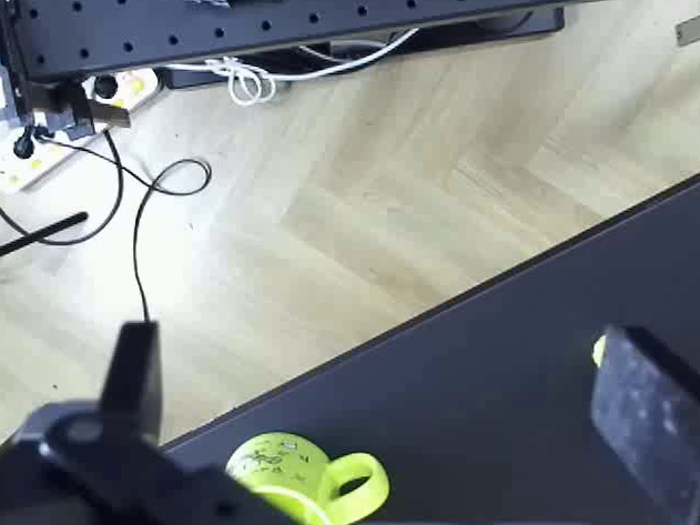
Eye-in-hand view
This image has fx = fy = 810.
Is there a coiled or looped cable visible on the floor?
Yes, there is
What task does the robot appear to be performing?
The robot may be reaching to pick up the yellow-green mug, although the task is not certain from this image alone.
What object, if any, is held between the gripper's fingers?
Nothing visible
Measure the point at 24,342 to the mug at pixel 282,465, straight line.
about 98 centimeters
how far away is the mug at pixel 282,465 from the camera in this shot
about 52 centimeters
